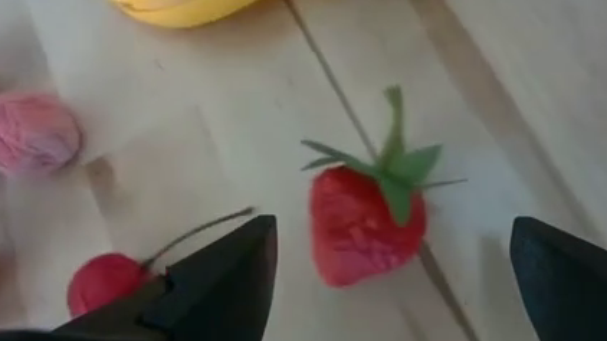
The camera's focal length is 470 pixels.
does the gripper need to shift left to line up with the cherry at <108, 281>
Reply YES or NO. -> YES
Give the up/down error between the gripper's forward axis and the cherry at <108, 281>, measured in the wrist camera view. [m] Roughly is fine. -> down by 0.02
How far back from the lens is the loose strawberry at <367, 216>? [m] Roughly is fine. Number only. -> 0.11
